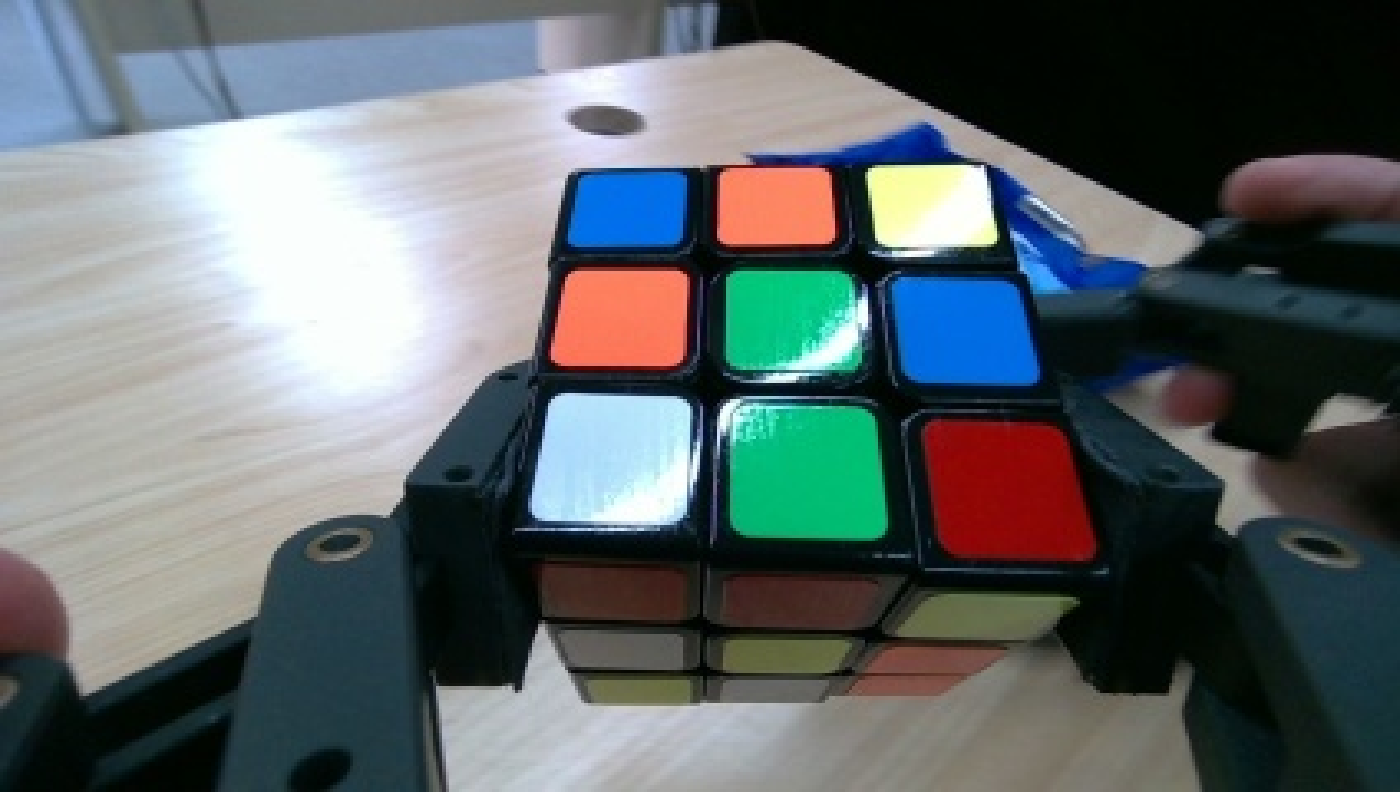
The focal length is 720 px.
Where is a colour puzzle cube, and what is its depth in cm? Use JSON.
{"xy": [804, 532], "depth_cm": 7.6}
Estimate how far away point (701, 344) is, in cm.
8.8
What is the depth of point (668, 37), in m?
1.88
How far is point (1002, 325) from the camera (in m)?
0.09
